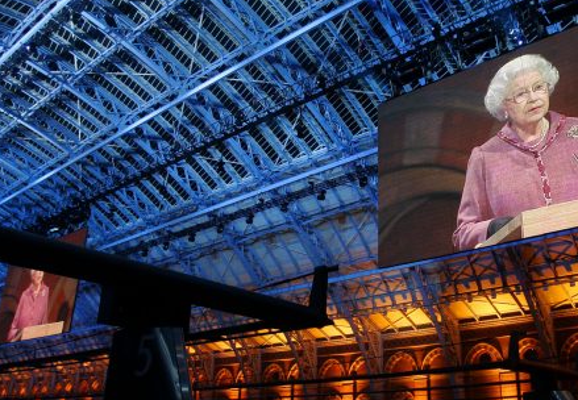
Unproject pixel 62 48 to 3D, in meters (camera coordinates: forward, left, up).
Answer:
(23.25, 9.01, 6.06)

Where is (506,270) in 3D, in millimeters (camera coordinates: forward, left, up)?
(21833, -8631, -2800)

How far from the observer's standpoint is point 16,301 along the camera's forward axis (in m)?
29.7

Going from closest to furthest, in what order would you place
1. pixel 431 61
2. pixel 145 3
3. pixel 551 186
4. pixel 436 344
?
pixel 551 186, pixel 431 61, pixel 145 3, pixel 436 344

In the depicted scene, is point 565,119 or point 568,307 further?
point 568,307

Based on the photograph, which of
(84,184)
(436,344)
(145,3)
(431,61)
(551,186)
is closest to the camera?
(551,186)

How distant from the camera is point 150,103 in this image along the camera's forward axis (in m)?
23.0

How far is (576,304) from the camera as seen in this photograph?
2227 centimetres

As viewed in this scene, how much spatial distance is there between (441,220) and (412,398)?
13.8m

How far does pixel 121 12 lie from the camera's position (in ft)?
69.6

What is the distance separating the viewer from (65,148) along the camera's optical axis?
27.6 m

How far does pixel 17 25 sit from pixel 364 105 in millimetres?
13239

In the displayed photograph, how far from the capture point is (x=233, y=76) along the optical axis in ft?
71.8

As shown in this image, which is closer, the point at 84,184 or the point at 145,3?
the point at 145,3

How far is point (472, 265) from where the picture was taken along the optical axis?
2226 cm

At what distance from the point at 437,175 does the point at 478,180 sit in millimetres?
1186

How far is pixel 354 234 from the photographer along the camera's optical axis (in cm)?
2577

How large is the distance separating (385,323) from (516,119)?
15756 mm

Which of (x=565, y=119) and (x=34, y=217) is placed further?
(x=34, y=217)

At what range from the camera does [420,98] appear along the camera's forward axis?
15.8 metres

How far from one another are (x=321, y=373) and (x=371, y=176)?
39.6ft

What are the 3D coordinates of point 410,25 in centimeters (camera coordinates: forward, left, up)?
(1912, -414, 594)

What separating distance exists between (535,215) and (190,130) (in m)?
15.8
